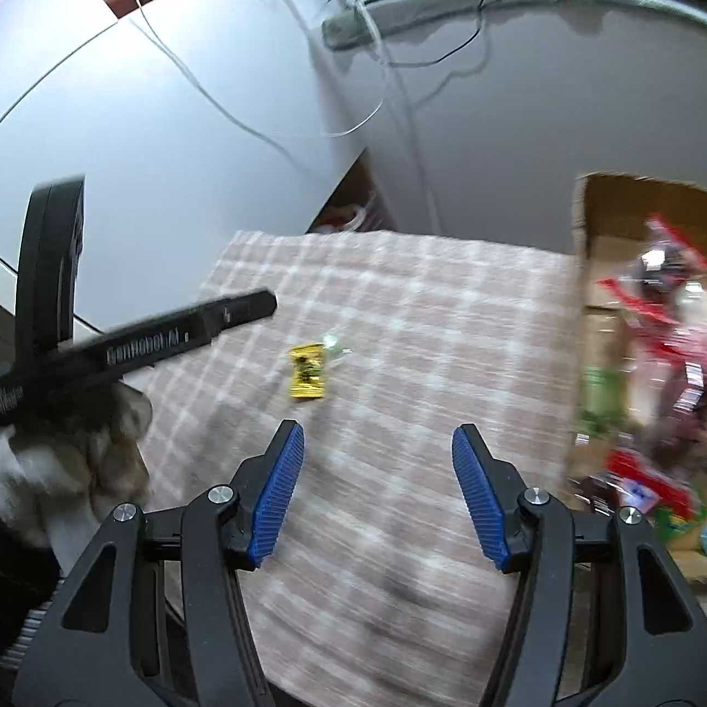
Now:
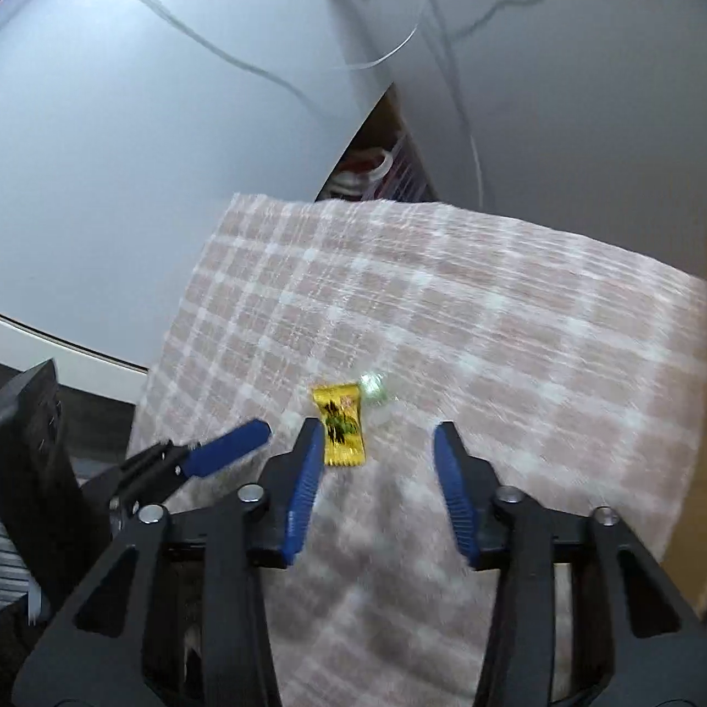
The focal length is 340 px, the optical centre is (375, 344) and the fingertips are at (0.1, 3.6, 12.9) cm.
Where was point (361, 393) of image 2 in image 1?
[323, 349]
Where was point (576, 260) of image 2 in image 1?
[472, 256]
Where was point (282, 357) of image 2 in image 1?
[270, 336]
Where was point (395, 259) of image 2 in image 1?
[350, 267]
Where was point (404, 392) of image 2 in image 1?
[352, 347]
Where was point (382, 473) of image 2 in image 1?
[336, 402]
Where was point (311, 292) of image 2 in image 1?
[292, 292]
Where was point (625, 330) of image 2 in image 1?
[505, 293]
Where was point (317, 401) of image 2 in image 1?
[293, 357]
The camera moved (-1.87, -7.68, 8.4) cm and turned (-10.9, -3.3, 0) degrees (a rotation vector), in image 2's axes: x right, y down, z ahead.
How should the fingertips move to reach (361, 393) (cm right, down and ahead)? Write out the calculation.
In image 1: (323, 349)
Lens distortion: small
Without the rotation = (323, 349) rotated by (10.9, 3.3, 0) degrees = (342, 284)
Disparity in y = 284 − 393 = -109 px
Pixels from centre = 284 − 344 = -60 px
Depth = (focal length × move down − pixels from centre × move ahead) ÷ disparity = (340 × (-7.68) − (-60) × 8.4) ÷ (-109) = (-2611.2 − (-504)) ÷ (-109) = -2107.2 ÷ (-109) = 19.3 cm
Right of the camera = (x − centre x) × depth ÷ focal length = (361 − 375) × 19.3 ÷ 340 = -0.8 cm
Down from the camera = (y − centre y) × depth ÷ focal length = (393 − 344) × 19.3 ÷ 340 = 2.8 cm
From the fingertips = (right, down, depth) − fingertips = (-0.8, 2.8, 19.3) − (0.1, 3.6, 12.9) = (-0.9, -0.8, 6.4) cm
Is that point where the fingertips would close? no
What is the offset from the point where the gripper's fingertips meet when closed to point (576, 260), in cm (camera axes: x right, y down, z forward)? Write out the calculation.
In image 1: (472, 256)
Lens distortion: too large to triangulate
Estimated depth ≈ 16.6 cm
Right of the camera ≈ 11.6 cm
Down from the camera ≈ -4.8 cm
From the fingertips = (right, down, depth) − fingertips = (11.6, -4.8, 16.6) − (0.1, 3.6, 12.9) = (11.5, -8.4, 3.7) cm
Is that point where the fingertips would close? no
